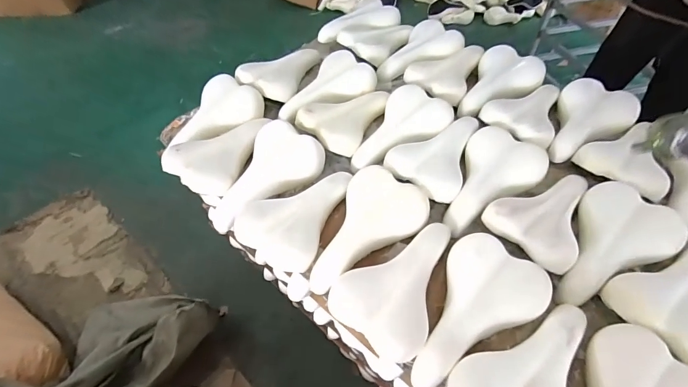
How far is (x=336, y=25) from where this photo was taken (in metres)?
1.027

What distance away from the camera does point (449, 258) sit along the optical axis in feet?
2.025

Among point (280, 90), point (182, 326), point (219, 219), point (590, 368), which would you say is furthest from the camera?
point (182, 326)

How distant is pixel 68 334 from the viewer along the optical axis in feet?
4.157

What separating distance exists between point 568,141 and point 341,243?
0.512m

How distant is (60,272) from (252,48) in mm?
1694

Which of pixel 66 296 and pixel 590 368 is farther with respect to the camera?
pixel 66 296

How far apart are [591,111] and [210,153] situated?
2.661ft

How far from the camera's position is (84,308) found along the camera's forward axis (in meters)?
1.327

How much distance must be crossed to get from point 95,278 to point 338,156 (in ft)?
3.967

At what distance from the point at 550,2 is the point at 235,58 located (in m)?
1.815

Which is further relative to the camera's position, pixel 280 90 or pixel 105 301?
pixel 105 301

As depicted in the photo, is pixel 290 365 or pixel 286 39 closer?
pixel 290 365

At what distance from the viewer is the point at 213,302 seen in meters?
1.325

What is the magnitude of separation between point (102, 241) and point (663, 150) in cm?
181.1

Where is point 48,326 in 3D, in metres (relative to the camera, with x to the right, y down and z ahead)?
(-1.039, 0.467, 1.282)

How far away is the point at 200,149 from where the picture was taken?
2.432ft

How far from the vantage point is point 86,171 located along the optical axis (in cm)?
195.4

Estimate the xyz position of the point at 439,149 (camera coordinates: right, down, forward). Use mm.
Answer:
(191, -88, 728)

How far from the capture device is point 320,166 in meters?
0.750

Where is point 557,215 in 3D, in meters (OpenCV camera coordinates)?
(0.368, 0.039, 0.628)

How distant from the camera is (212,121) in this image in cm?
83.8

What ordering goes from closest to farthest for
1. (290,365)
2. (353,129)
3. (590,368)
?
(590,368)
(353,129)
(290,365)
